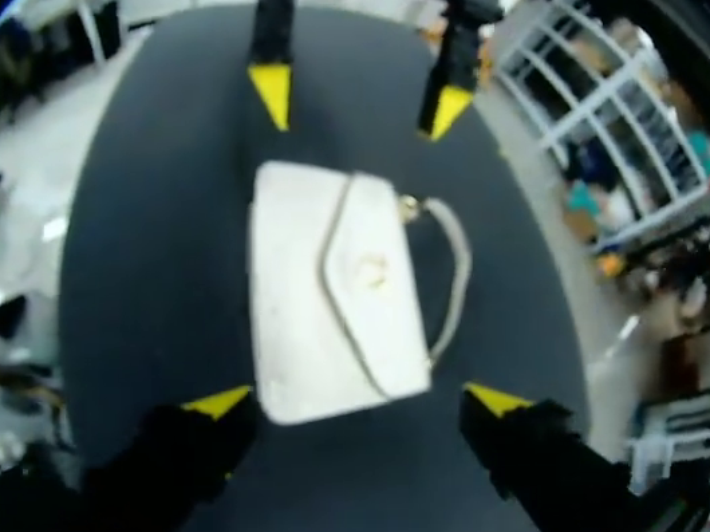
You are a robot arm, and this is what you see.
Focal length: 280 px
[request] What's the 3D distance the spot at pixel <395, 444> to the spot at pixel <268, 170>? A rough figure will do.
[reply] 0.27 metres
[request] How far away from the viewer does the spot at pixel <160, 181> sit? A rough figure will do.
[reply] 0.24 metres
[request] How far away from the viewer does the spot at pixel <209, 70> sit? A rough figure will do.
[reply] 0.32 metres
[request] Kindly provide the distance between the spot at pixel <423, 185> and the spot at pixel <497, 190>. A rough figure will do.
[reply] 0.16 metres
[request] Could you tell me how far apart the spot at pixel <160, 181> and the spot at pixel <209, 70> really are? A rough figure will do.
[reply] 0.23 metres
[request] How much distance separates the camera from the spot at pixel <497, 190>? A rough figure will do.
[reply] 0.41 metres
